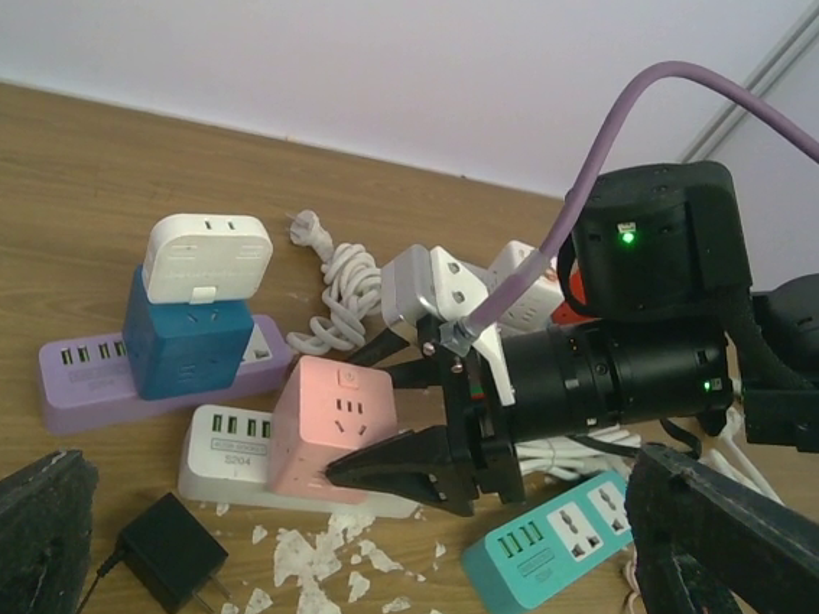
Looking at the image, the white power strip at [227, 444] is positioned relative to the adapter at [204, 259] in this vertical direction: down.
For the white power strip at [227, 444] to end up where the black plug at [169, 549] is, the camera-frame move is 2 cm to the left, 4 cm down and 5 cm back.
